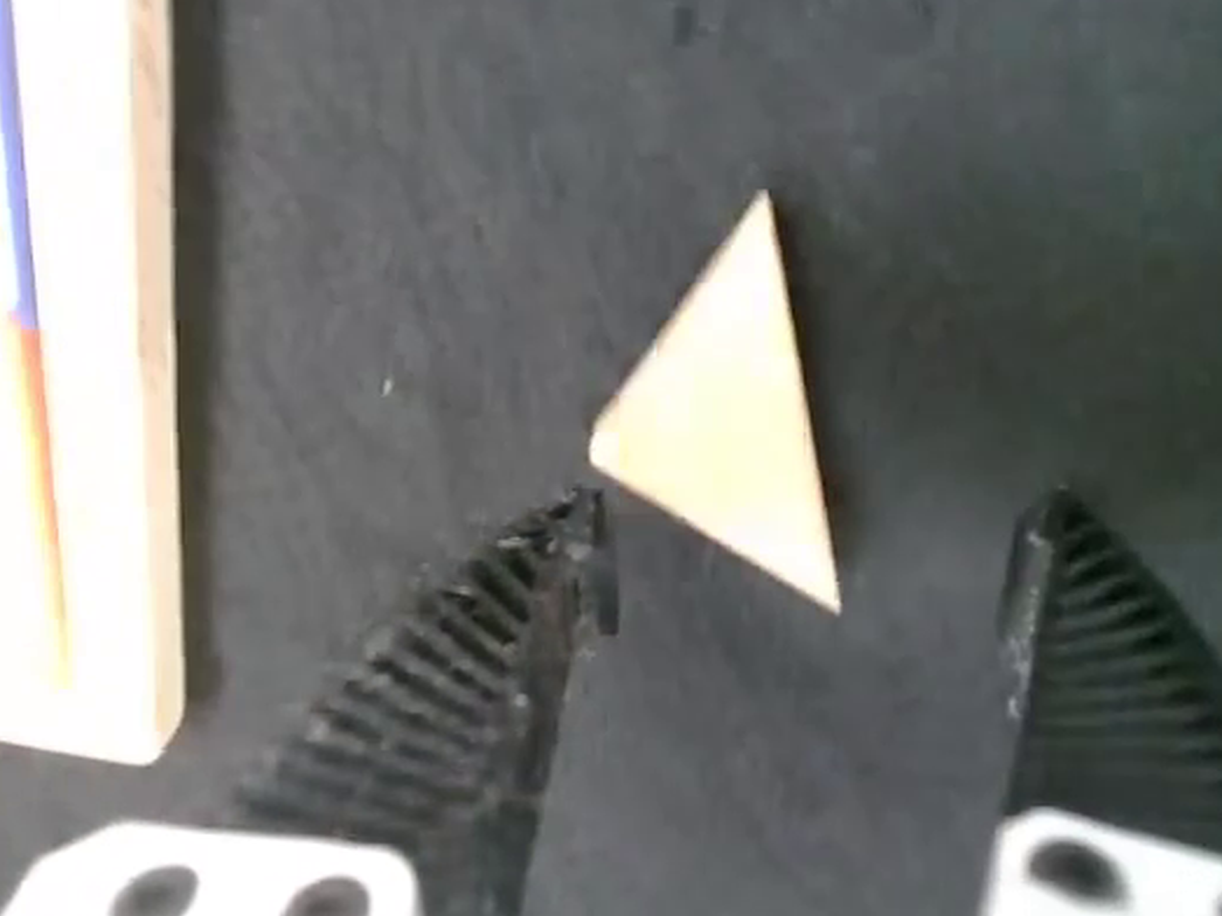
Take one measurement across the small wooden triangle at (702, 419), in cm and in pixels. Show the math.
True size ≈ 2.5 cm
Edge pixels: (593, 438), (807, 401)
Size in pixels = √((807 − 593)² + (438 − 401)²) = 217 px
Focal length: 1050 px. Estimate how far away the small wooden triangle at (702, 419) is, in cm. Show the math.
Distance from the camera = focal length × true size ÷ size in pixels = 1050 × 2.5 ÷ 217 = 12.1 cm
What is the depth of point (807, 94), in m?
0.107
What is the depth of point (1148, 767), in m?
0.086
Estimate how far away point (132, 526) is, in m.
0.125
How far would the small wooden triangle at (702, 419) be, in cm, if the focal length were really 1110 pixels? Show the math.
Distance from the camera = focal length × true size ÷ size in pixels = 1110 × 2.5 ÷ 217 = 12.8 cm
